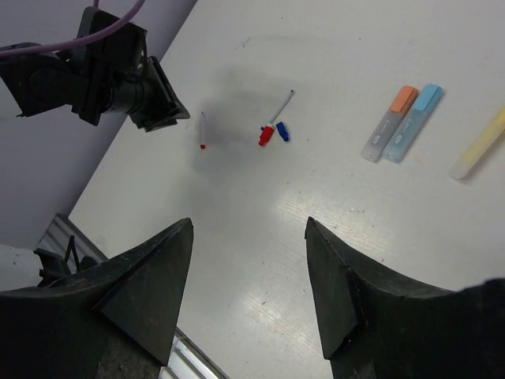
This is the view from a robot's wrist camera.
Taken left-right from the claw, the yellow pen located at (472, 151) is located 0.26 m to the right.
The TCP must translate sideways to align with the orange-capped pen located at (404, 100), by 0.20 m to the right.
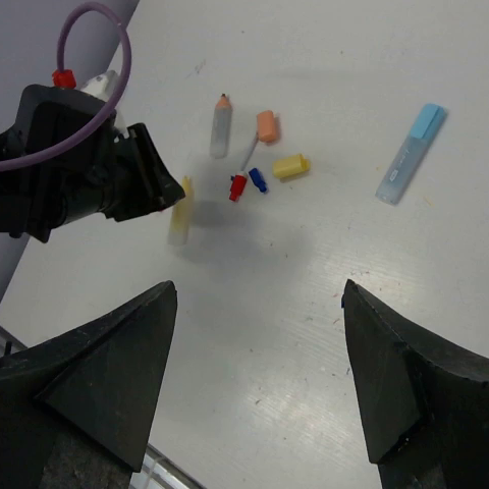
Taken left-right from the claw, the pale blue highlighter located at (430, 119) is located 0.17 m to the right.
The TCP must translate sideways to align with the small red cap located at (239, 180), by 0.04 m to the left.
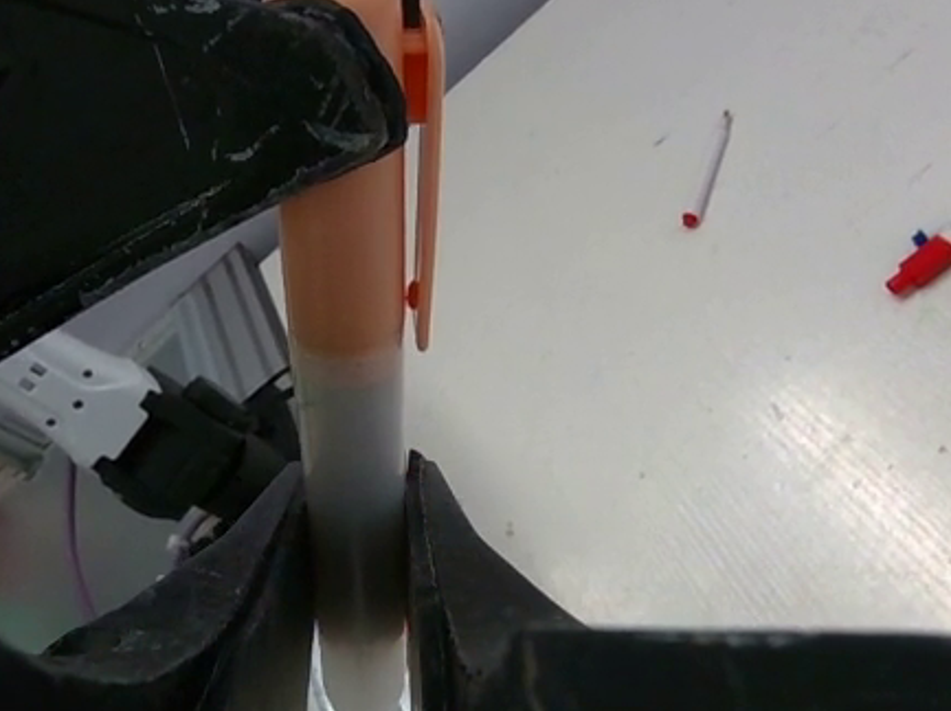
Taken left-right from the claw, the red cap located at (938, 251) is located 0.27 m to the right.
